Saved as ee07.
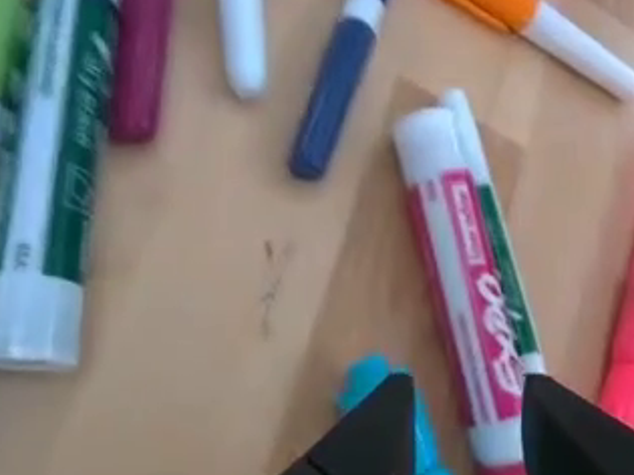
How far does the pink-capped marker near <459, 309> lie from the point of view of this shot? Roughly 6.4 inches
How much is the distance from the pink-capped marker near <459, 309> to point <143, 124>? Roughly 3.4 inches
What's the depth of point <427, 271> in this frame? Roughly 6.7 inches
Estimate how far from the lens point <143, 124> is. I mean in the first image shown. Roughly 6.1 inches
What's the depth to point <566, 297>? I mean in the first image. Roughly 7.5 inches
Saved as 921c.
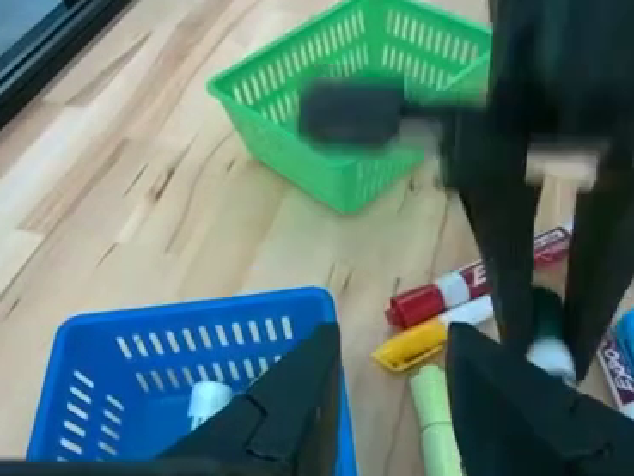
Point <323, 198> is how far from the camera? Roughly 12.8 inches
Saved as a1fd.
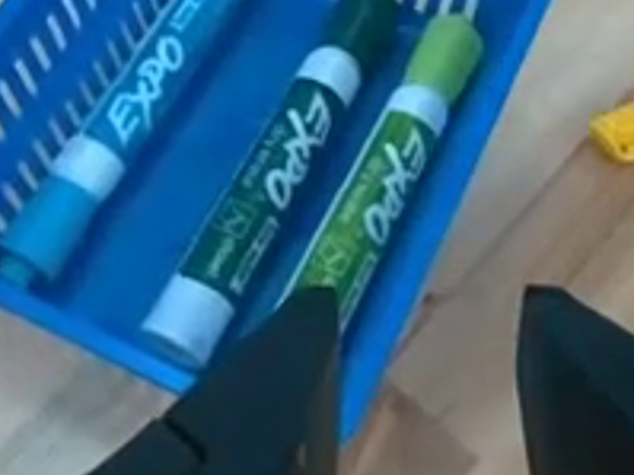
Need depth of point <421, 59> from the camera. Roughly 11.0 inches
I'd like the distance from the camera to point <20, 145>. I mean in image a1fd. Roughly 10.1 inches
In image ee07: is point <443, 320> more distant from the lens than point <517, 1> No
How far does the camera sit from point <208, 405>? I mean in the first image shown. Roughly 5.9 inches
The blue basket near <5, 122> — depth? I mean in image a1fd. Roughly 9.6 inches
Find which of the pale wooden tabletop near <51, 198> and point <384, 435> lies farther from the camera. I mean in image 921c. The pale wooden tabletop near <51, 198>
